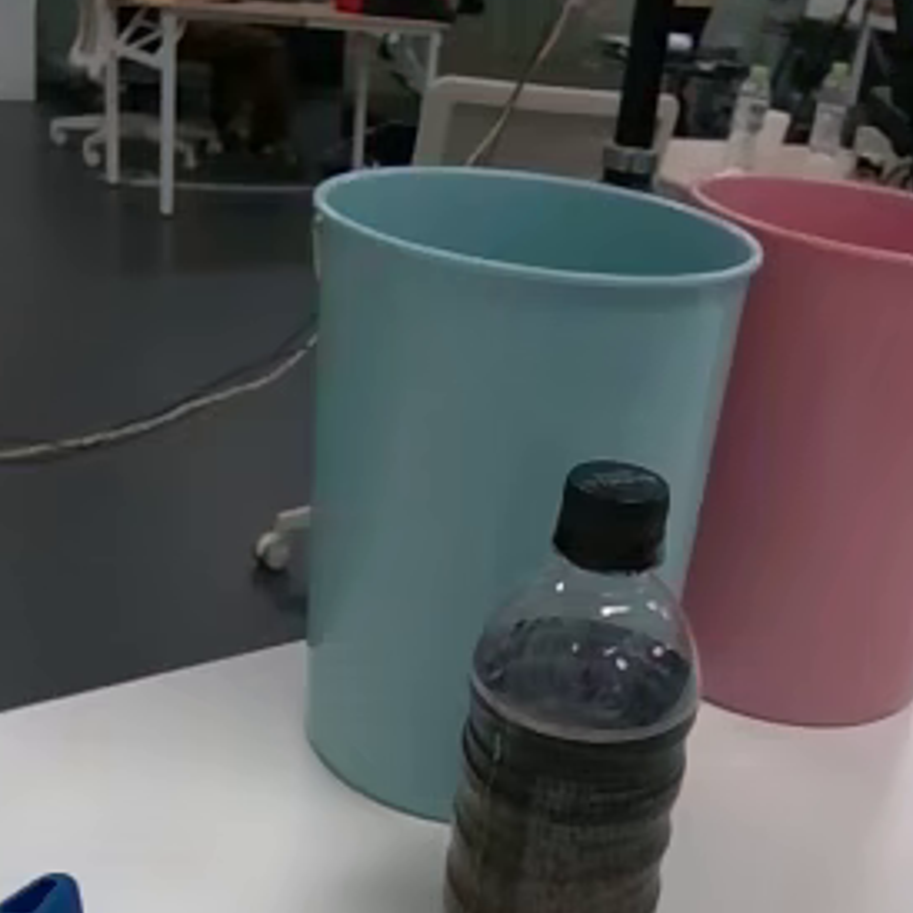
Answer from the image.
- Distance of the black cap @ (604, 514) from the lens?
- 0.357 m
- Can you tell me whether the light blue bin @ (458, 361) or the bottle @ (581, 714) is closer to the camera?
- The bottle
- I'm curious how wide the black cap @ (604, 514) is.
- 0.029 m
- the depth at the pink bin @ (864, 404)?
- 0.535 m
